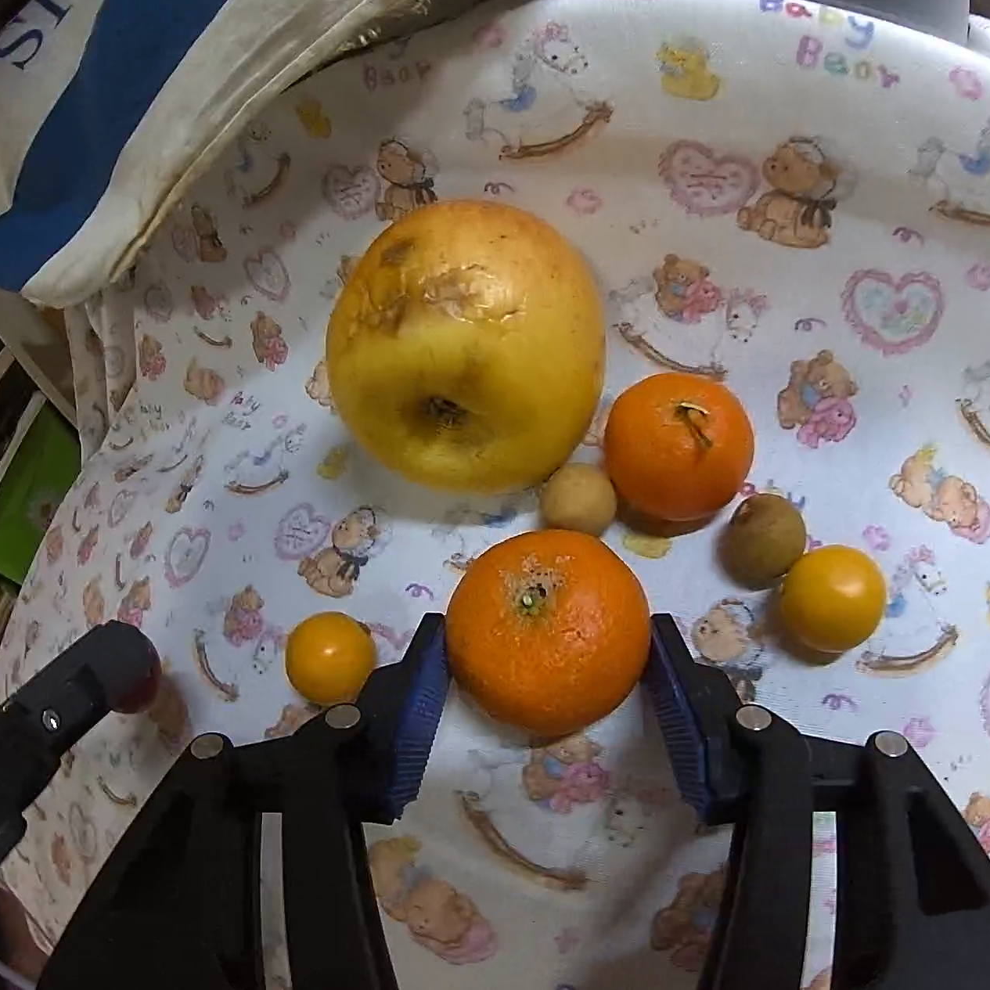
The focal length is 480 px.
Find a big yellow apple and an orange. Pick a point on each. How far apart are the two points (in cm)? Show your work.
Big yellow apple: at (467, 324), depth: about 10.3 cm
Orange: at (545, 628), depth: about 9.8 cm
Difference in the image plane: about 6.9 cm
Depth difference = 10.3 - 9.8 = 0.5 cm
Distance = sqrt(difference in the image plane^2 + depth difference^2) = sqrt(6.9^2 + 0.5^2) = 6.9 cm
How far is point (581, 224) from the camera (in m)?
0.139
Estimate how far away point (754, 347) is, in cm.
14.9
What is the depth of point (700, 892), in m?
0.087
